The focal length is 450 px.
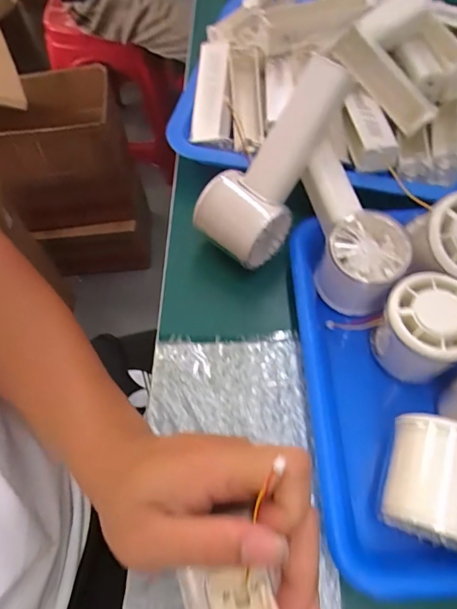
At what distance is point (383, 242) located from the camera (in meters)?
0.30

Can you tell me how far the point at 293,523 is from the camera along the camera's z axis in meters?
0.20

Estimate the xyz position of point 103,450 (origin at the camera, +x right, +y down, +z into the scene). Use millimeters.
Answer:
(-72, 85, 261)

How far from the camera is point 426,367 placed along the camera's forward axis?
0.934 feet

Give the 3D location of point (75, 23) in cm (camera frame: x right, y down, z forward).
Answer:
(-32.1, -59.0, 94.8)

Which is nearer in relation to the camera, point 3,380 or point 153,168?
point 3,380

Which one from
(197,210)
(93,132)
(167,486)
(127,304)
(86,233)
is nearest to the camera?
(167,486)

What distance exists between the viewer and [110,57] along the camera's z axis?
3.222ft

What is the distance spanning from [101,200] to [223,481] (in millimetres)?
893

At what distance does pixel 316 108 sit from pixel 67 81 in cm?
89.4

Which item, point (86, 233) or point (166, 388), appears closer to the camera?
point (166, 388)

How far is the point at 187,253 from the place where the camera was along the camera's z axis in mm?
409

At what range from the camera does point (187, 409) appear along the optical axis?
12.46 inches

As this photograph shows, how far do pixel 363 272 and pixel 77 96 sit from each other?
38.41 inches

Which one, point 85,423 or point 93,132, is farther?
point 93,132

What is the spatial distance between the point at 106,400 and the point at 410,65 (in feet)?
1.20

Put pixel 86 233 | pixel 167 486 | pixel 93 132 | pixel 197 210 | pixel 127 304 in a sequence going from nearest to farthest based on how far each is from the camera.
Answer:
pixel 167 486 < pixel 197 210 < pixel 93 132 < pixel 86 233 < pixel 127 304

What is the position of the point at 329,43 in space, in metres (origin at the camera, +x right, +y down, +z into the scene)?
(0.085, -0.221, 0.381)

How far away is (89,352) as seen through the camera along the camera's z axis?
32.4cm

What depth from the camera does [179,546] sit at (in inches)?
7.99

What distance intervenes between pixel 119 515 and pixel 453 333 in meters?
0.21

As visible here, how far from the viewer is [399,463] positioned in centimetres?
25.0

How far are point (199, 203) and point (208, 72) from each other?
0.475 ft
